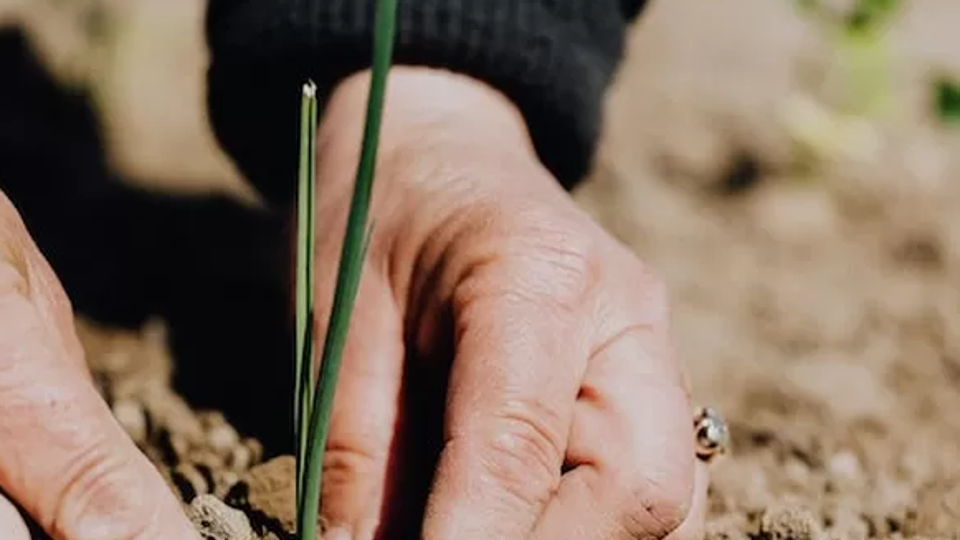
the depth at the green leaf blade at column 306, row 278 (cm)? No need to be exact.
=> 46 cm
